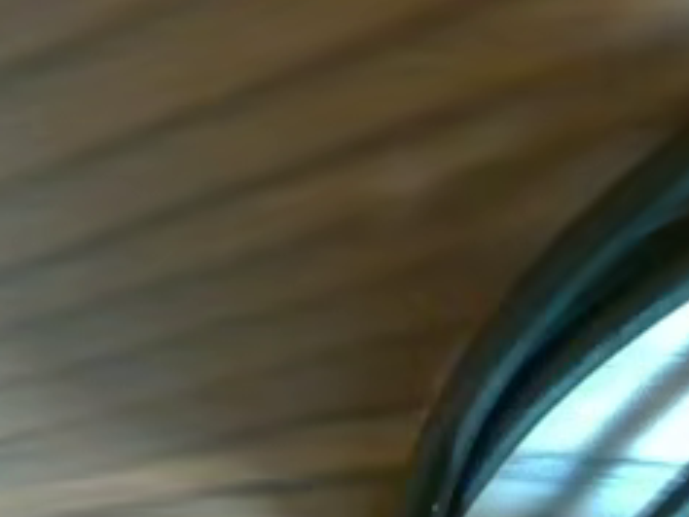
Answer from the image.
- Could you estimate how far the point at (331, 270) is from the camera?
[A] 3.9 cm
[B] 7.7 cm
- [B] 7.7 cm
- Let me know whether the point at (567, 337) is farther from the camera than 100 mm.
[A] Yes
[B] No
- [B] No
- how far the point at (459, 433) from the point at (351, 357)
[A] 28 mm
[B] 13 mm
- [B] 13 mm
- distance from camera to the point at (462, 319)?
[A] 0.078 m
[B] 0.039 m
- [A] 0.078 m
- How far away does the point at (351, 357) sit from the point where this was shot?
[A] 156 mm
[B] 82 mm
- [B] 82 mm
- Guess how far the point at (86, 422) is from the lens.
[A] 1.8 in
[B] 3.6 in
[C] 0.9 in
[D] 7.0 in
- [B] 3.6 in
